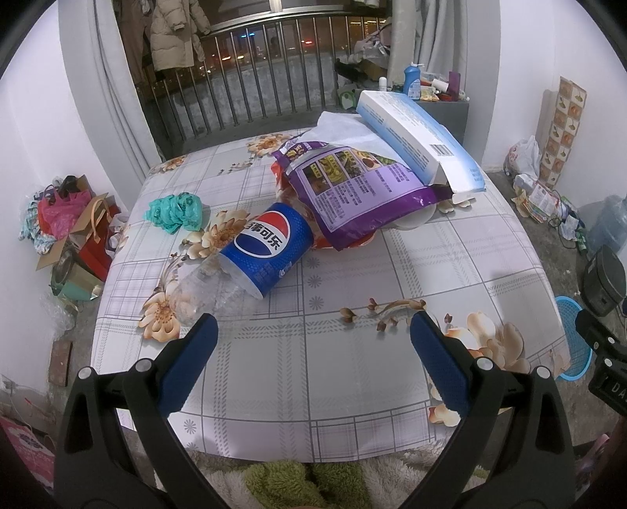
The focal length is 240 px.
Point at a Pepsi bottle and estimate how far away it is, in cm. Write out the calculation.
Pixel: (264, 239)
Edges: (222, 248), (265, 296)
Span in pixels = √((265 − 222)² + (296 − 248)²) = 64 px
Real span ≈ 5.5 cm
Depth = focal length × real span ÷ span in pixels = 240 × 5.5 ÷ 64 = 20.6 cm
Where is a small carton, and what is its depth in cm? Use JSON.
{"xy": [425, 145], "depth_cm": 18.1}
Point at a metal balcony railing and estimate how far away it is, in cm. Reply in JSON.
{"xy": [266, 74], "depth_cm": 182.8}
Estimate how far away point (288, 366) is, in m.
0.19
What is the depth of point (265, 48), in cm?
162.4
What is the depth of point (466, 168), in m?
0.19
